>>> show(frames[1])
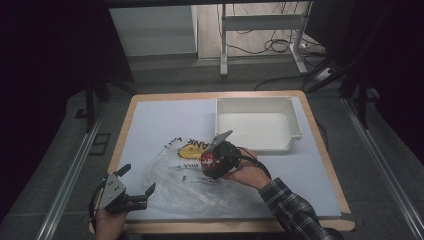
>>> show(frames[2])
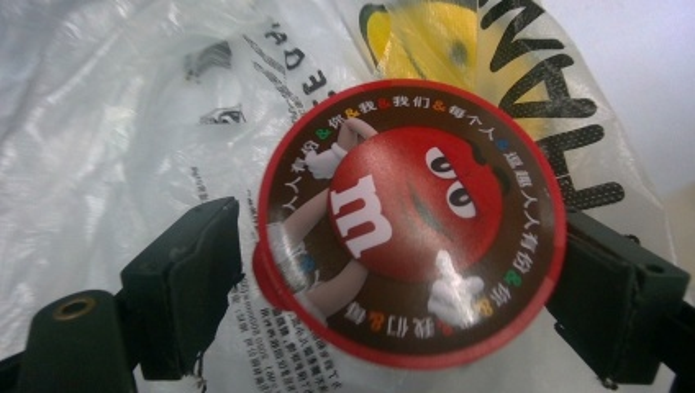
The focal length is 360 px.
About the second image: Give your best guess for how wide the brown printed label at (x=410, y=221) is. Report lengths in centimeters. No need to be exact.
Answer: 6
